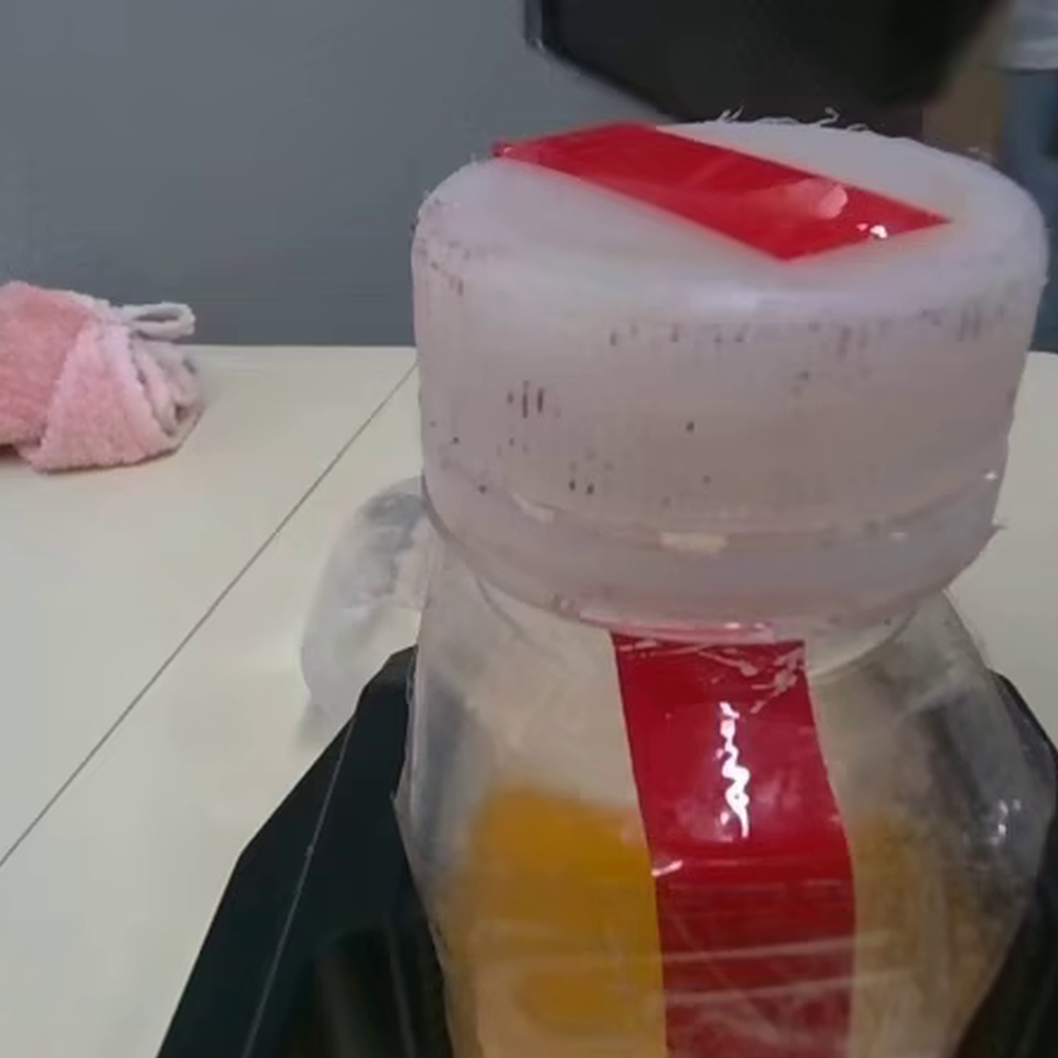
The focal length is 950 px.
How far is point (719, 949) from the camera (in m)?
0.057
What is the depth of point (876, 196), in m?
0.063
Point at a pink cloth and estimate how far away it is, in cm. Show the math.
Position in the image: (60, 379)
Edge pixels: (59, 471), (76, 293)
Apparent span = √((76 - 59)² + (471 - 293)²) = 179 px
Actual span ≈ 9.5 cm
Distance = focal length · actual span / apparent span = 950 · 9.5 / 179 = 50.4 cm
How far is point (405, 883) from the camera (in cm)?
6.1
